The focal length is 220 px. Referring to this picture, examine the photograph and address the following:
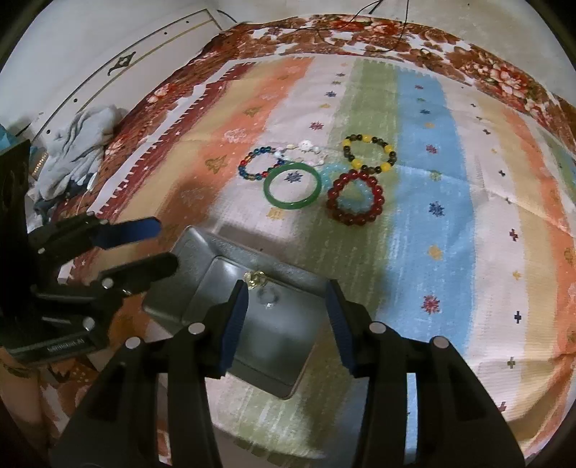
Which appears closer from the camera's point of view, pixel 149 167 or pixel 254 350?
pixel 254 350

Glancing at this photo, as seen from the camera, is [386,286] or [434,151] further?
[434,151]

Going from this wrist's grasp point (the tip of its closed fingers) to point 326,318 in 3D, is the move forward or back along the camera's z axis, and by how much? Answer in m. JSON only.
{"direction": "forward", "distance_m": 0.069}

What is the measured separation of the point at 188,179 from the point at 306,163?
18.6cm

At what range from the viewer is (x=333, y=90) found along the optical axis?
382 mm

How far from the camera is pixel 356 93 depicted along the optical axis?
0.37 meters

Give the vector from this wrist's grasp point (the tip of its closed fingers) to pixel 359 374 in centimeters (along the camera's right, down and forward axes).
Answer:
(2.4, 1.3, -6.6)

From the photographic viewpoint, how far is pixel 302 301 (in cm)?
21.0

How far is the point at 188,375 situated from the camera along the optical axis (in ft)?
0.18

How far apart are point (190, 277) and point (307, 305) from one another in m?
0.12

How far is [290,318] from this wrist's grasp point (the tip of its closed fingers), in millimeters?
89

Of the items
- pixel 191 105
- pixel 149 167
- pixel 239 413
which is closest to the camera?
pixel 239 413

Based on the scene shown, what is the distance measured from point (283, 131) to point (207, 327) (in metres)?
0.33

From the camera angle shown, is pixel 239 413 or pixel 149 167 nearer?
pixel 239 413

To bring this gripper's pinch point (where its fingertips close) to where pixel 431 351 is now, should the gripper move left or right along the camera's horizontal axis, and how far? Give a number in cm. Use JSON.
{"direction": "right", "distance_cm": 4.9}

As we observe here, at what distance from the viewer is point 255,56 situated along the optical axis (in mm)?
568

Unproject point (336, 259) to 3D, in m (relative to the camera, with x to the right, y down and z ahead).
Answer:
(0.051, 0.028, 0.229)

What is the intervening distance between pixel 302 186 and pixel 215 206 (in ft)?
0.39

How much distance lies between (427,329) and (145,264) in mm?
243

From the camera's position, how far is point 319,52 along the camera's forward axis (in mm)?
502

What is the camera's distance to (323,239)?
242 millimetres

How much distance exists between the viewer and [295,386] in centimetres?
11.3

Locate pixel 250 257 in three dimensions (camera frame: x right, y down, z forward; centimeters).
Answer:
(-3.2, 2.1, 18.9)

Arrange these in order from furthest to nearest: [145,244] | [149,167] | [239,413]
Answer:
[149,167] → [145,244] → [239,413]

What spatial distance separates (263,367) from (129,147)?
0.56 metres

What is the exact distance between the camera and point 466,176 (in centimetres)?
24.2

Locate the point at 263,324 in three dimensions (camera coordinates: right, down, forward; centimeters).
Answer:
(-2.4, 9.1, 20.6)
